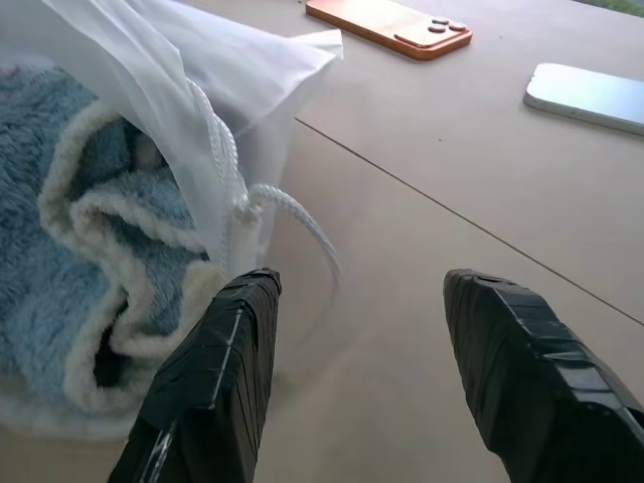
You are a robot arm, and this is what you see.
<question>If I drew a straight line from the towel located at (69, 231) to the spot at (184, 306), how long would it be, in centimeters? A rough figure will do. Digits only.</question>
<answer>4</answer>
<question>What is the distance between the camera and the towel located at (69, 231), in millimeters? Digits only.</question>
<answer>115</answer>
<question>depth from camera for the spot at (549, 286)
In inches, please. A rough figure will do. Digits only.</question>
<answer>7</answer>
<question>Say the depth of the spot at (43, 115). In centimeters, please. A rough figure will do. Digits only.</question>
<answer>12</answer>
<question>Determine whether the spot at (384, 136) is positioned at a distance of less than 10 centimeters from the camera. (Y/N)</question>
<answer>N</answer>
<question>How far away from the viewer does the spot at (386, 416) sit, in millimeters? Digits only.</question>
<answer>124</answer>
